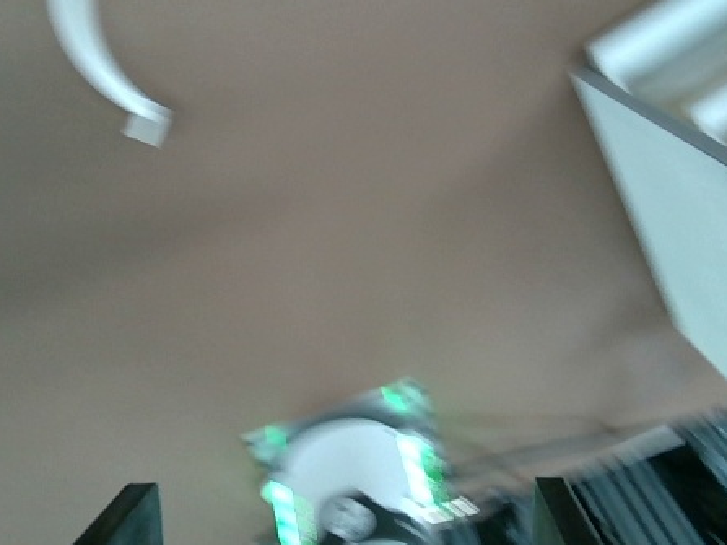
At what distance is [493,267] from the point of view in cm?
62.1

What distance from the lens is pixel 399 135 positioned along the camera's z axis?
52.6 cm

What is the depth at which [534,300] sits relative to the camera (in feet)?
2.152

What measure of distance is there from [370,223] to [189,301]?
0.177 metres

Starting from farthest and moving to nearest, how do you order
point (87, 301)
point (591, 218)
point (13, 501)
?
point (13, 501)
point (591, 218)
point (87, 301)

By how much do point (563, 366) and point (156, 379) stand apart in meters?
0.442

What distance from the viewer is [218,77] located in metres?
0.472

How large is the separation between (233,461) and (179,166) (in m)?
0.345

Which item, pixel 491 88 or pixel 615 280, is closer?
pixel 491 88

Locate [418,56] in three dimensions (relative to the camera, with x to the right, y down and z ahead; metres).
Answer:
(0.044, -0.171, 0.492)

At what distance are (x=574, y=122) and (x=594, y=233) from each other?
12.6 centimetres

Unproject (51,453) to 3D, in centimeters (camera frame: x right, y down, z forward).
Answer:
(-30.7, 17.7, 63.6)

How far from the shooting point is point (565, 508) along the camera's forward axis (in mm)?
131

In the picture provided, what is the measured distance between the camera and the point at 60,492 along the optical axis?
0.668 m

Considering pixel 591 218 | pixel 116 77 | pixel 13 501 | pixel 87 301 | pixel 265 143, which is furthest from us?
pixel 13 501

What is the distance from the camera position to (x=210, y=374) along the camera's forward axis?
2.040ft

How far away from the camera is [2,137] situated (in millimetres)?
466

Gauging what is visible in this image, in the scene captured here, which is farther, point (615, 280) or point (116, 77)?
point (615, 280)

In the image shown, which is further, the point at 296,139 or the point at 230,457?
the point at 230,457

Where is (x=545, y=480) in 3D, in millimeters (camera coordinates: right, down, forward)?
(42, 48, 145)

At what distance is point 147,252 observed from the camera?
539mm

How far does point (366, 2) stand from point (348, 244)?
208mm

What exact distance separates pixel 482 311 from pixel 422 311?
2.60 inches
